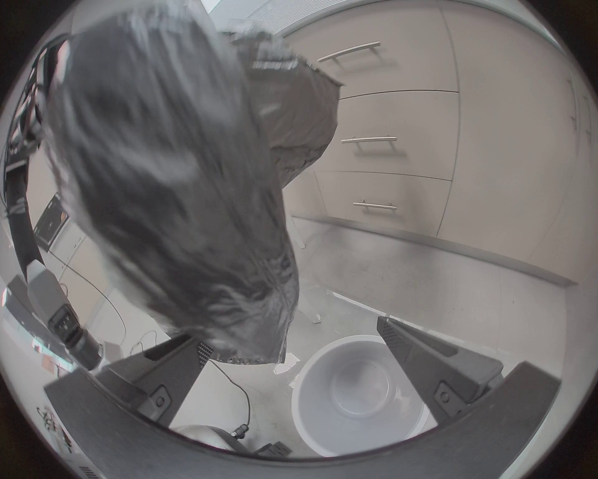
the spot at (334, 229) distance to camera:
82 cm
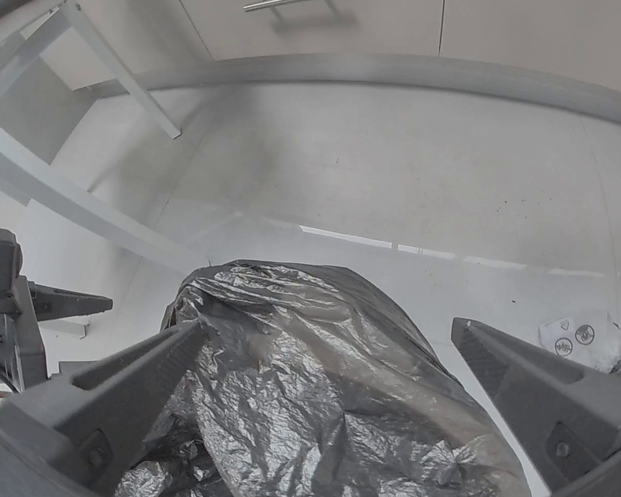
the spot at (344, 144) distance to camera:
44 cm
